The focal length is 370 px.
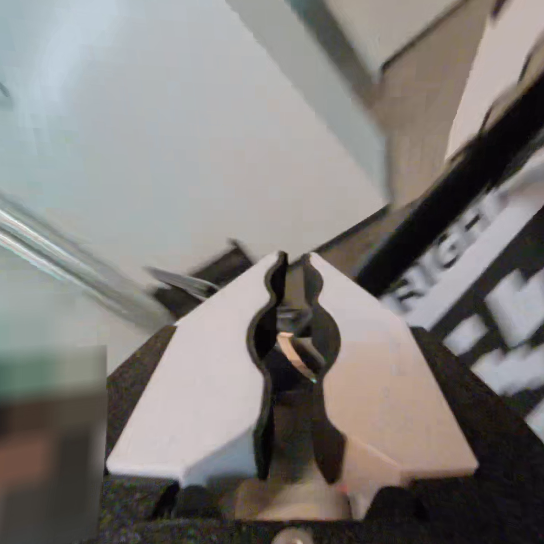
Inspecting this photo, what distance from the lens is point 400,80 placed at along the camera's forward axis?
385.1 centimetres

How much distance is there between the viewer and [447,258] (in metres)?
0.21

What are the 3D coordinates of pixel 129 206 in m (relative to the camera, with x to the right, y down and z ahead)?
(-1.021, -0.458, 2.844)

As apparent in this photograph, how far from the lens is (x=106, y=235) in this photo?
121.88 inches

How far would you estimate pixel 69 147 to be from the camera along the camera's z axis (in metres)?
2.60

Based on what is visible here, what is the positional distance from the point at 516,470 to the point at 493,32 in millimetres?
171

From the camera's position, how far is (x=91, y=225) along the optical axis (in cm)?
305.6

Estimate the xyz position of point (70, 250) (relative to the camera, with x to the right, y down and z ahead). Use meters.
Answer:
(-1.594, -0.149, 3.134)

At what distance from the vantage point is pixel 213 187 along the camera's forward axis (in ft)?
8.48

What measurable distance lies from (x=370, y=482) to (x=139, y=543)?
4.0cm

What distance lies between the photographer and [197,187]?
2.61 metres

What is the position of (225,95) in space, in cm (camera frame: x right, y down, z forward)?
(-24.5, -96.5, 216.6)

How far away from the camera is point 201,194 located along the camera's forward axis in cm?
264.9

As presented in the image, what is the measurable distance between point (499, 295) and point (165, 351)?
224mm

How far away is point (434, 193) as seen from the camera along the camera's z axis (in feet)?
0.61
